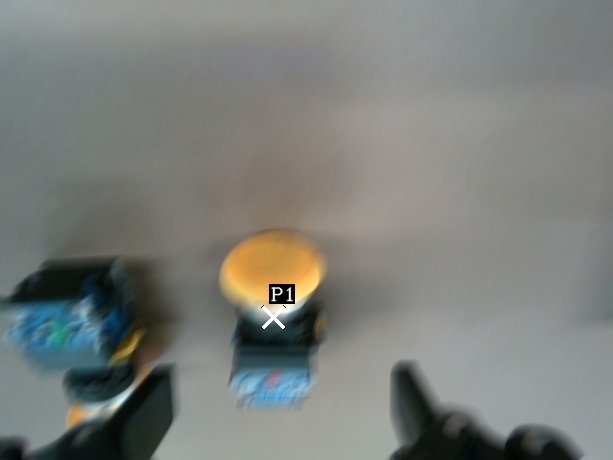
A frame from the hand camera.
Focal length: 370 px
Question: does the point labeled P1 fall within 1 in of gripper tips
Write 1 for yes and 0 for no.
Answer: 0

